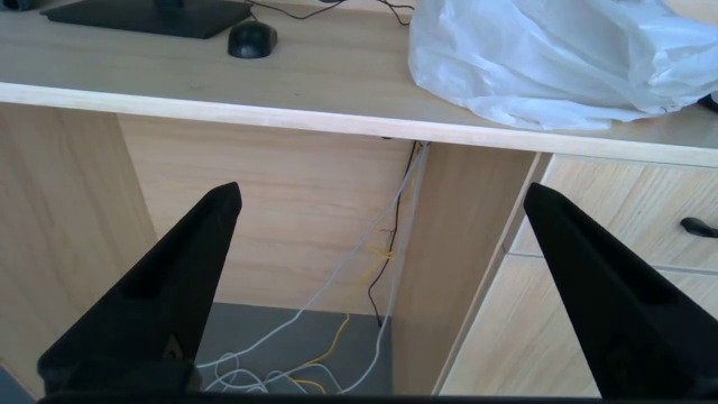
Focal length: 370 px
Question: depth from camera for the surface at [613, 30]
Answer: 0.252 metres

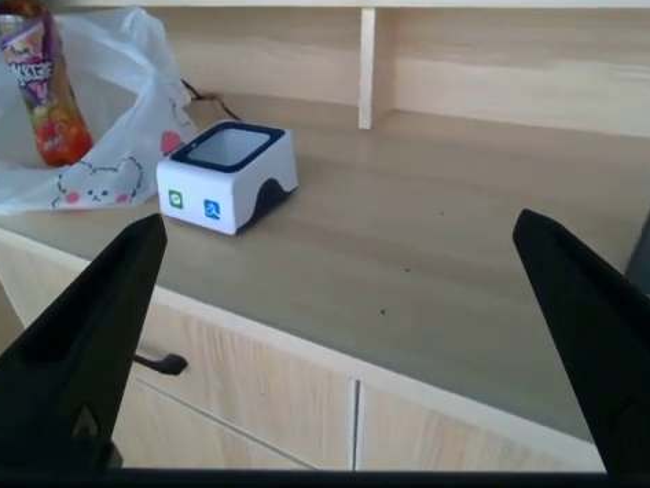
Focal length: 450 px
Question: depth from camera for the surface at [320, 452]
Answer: 0.348 metres

